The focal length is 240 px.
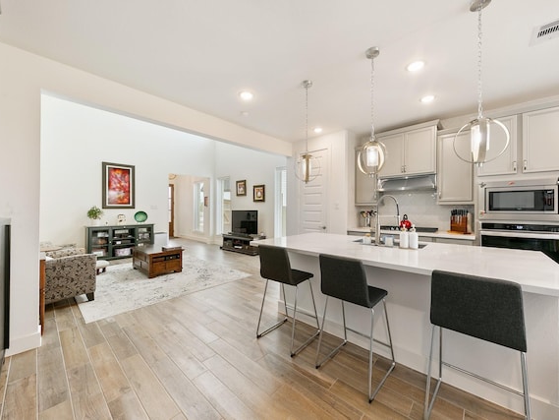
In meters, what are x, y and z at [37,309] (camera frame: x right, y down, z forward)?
(-2.18, 0.90, 2.30)

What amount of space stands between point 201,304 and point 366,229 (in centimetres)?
282

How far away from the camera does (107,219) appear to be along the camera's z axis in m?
6.27

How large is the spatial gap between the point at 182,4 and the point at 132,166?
19.4 feet

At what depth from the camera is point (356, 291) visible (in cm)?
164

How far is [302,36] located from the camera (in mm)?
1948

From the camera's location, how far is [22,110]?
2.22 meters

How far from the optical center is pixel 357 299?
1658mm

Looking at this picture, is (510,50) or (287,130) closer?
(510,50)

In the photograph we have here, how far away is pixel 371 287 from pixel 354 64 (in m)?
2.07

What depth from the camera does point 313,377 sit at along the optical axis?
180cm

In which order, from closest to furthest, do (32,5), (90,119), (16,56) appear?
(32,5) → (16,56) → (90,119)

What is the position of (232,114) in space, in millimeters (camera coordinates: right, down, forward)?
(-689, -1421, 3618)

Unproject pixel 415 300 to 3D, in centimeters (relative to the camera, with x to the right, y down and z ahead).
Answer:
(106, 70, 180)

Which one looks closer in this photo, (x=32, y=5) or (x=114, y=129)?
(x=32, y=5)

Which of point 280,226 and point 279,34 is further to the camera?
point 280,226

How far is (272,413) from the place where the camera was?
149 centimetres

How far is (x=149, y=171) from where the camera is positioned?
698cm

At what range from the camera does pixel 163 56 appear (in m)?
2.29

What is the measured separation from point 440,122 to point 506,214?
5.46 feet

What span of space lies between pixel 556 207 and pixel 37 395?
16.3 ft

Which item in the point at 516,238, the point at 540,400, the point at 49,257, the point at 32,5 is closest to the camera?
the point at 540,400

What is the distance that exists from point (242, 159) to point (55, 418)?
21.4 ft
